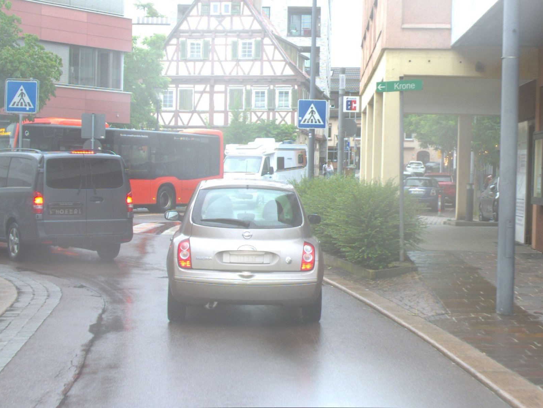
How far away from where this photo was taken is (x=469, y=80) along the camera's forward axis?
21.1 meters

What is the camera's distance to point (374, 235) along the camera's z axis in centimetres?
1697

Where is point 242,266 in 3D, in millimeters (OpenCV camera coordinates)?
(-296, 623, 11738)

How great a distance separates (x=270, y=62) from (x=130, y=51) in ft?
76.9

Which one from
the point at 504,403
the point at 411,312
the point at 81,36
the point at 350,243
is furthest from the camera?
the point at 81,36

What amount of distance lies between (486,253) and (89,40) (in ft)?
92.7

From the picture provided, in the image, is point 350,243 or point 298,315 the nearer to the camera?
point 298,315

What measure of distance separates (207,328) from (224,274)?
663 mm

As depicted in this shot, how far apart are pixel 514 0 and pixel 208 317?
570 centimetres

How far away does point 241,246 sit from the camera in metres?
11.8

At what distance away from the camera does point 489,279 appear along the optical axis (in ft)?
51.8

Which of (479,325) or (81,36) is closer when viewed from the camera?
(479,325)

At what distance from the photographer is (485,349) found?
10.4 metres

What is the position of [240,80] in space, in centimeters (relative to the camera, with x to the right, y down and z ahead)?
(-189, -741, 7043)

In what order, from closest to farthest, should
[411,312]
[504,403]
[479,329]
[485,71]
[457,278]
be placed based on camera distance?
[504,403] < [479,329] < [411,312] < [457,278] < [485,71]

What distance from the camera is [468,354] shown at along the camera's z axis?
10245 millimetres

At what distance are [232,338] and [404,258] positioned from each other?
586 cm

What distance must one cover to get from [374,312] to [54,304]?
380cm

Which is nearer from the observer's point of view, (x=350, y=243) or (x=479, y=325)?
(x=479, y=325)

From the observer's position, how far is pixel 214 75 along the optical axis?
232 ft

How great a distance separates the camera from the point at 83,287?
16.1 metres

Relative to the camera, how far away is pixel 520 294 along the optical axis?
1414cm

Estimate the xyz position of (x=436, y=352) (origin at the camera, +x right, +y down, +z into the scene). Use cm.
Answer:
(148, 132, 1042)
